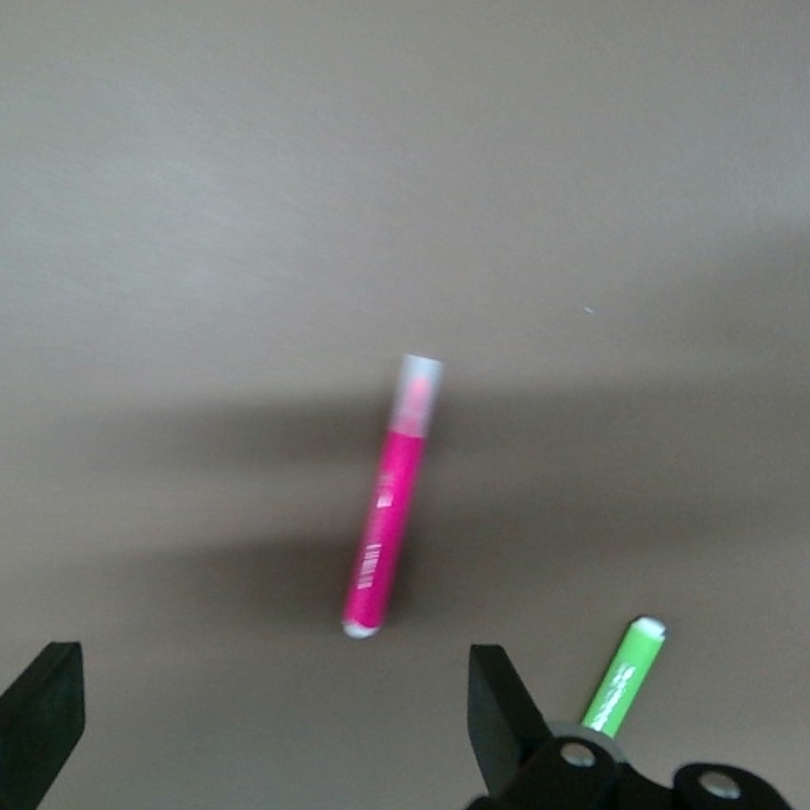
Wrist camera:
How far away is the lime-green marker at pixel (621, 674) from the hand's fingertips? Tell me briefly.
The separation between the fingertips and the lime-green marker at pixel (621, 674) measures 23.5 centimeters.

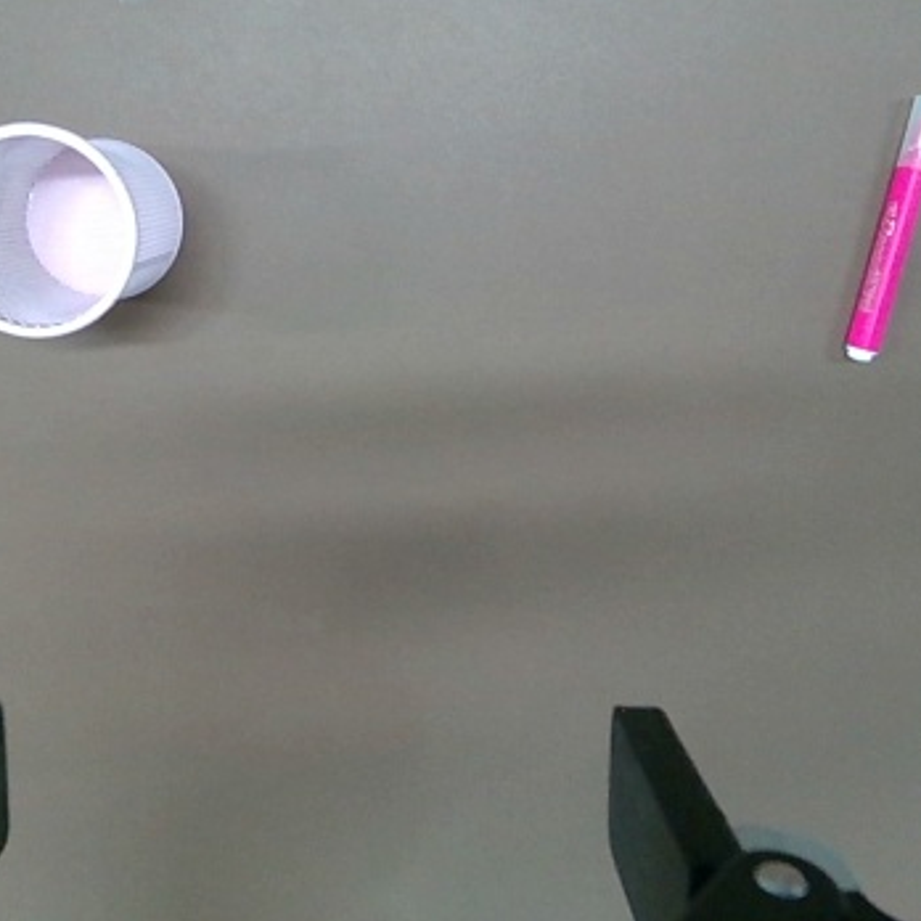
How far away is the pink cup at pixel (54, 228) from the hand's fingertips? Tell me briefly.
The separation between the fingertips and the pink cup at pixel (54, 228) measures 38.0 centimeters.

